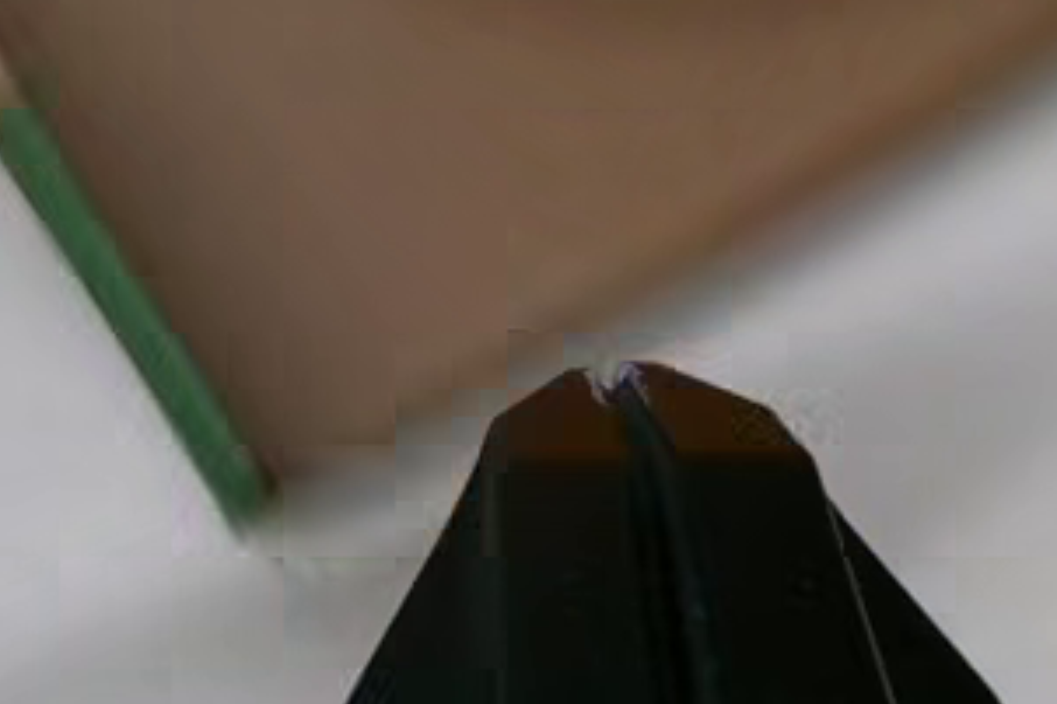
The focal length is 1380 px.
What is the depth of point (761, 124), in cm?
20.6
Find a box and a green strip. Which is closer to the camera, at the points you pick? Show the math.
Box: pixel (348, 127), depth: about 19.3 cm
Green strip: pixel (22, 138), depth: about 15.9 cm
Depths: 15.9 < 19.3
Answer: green strip
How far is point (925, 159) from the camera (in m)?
0.21
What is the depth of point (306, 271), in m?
0.19
